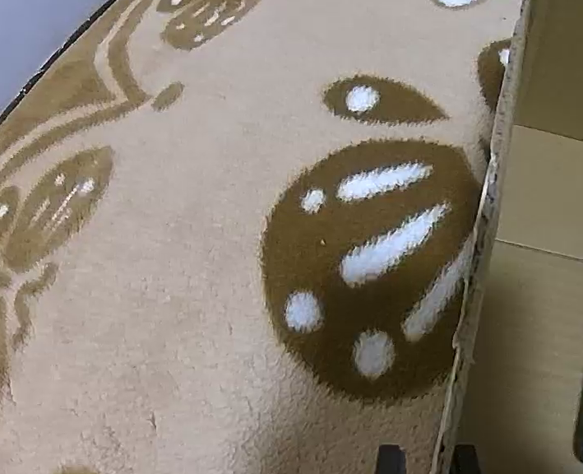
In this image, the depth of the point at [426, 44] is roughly 27.9 cm.
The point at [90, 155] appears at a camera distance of 30.8 cm.
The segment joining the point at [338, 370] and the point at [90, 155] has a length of 21.6 cm.
